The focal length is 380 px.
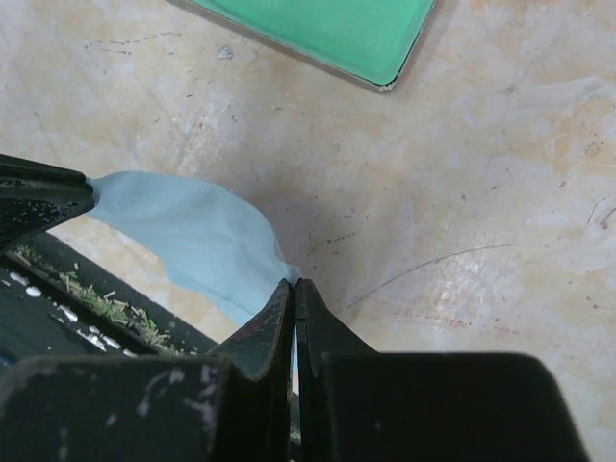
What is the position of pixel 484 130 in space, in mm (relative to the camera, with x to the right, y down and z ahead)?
(96, -56, 204)

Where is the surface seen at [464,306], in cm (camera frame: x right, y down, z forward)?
(9.0, 4.2, 21.5)

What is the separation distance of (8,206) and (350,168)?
0.524ft

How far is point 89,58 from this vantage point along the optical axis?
244 millimetres

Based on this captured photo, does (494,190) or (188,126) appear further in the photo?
(188,126)

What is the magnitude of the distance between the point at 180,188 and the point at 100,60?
154 mm

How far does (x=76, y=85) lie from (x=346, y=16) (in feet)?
0.593

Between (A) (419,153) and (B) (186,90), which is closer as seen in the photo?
(A) (419,153)

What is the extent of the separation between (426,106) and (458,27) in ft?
0.144

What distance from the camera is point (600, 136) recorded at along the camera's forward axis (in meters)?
0.193

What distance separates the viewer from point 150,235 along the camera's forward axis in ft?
0.526

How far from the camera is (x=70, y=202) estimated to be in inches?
5.48

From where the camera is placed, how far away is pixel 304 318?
10.1cm

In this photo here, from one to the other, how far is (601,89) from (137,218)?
234 mm

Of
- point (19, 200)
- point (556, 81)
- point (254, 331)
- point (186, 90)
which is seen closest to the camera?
point (254, 331)

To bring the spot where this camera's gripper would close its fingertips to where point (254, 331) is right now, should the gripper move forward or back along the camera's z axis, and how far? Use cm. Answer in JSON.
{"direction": "back", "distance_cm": 5.8}

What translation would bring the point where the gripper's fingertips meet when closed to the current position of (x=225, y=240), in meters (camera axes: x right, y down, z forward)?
(-0.030, -0.018, 0.007)

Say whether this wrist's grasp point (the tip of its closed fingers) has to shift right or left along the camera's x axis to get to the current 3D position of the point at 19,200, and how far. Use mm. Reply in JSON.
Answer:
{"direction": "left", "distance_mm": 91}

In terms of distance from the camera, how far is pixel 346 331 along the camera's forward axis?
9.2 centimetres

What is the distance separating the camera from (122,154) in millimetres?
247

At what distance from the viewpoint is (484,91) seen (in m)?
0.202

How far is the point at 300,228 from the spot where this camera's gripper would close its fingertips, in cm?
8.3

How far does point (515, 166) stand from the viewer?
0.664 feet

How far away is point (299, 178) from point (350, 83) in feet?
0.202

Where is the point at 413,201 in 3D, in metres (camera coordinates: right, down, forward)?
(0.060, -0.019, 0.215)

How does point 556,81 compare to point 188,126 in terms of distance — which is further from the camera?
point 188,126

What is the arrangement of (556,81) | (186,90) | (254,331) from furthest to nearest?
(186,90) > (556,81) > (254,331)
